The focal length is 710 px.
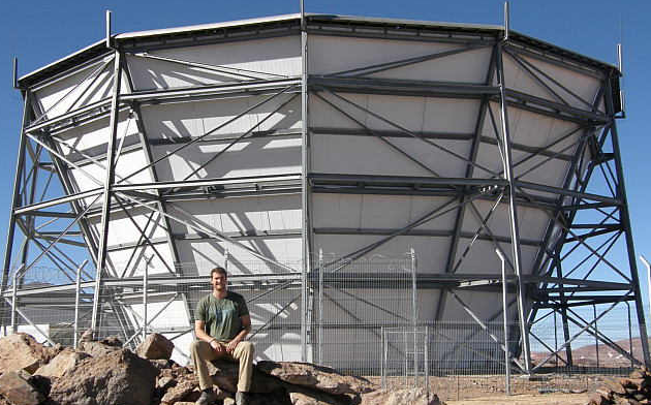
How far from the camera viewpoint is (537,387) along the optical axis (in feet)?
46.8

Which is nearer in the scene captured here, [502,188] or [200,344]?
[200,344]

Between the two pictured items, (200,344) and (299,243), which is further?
(299,243)

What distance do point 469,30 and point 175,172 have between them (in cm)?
852

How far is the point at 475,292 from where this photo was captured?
19787mm

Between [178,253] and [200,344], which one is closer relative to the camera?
[200,344]

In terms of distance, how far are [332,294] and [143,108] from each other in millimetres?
7010

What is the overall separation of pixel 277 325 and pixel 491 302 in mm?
6439

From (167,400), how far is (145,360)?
0.58 meters

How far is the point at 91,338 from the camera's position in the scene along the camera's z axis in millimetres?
11221

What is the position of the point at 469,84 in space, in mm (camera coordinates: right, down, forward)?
(3737, -3068, 18334)

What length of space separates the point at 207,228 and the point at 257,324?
9.26 feet

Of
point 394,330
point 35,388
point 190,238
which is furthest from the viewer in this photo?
point 190,238

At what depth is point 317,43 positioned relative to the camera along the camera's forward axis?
57.8ft

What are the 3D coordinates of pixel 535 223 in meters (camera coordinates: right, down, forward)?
(6.13, 0.62, 20.60)

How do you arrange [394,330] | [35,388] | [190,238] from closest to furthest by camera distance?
[35,388]
[394,330]
[190,238]

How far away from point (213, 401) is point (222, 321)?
899 mm

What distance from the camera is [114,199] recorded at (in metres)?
19.8

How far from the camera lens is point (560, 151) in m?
20.2

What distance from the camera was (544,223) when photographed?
20.8 m

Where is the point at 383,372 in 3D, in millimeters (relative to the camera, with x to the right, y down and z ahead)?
(1173, 3415, 14205)

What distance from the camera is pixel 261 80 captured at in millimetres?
17513

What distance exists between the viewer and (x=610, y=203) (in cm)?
2020
